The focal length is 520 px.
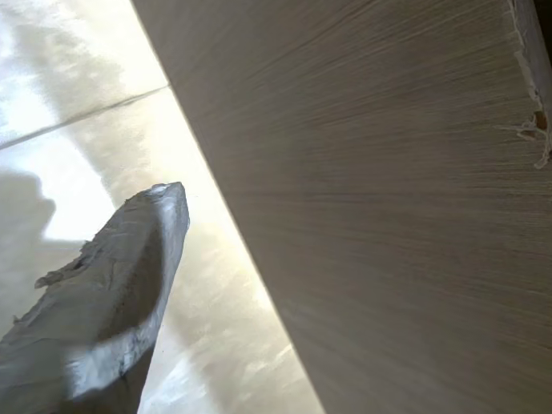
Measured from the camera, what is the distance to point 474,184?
12.3 centimetres

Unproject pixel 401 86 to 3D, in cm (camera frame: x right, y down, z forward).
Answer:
(3.3, -3.1, 13.2)

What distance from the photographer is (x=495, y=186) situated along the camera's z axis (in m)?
0.117

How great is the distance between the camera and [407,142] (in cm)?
14.0

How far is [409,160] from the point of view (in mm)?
142

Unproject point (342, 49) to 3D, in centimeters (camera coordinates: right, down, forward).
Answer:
(1.9, -4.5, 14.8)

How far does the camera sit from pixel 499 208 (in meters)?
0.118

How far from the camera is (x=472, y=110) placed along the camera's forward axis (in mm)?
114

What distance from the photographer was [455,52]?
11.1 centimetres

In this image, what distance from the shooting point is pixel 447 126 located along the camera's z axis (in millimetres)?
123

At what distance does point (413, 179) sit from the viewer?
0.472ft

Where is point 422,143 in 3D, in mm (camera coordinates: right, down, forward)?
(39, -17, 134)
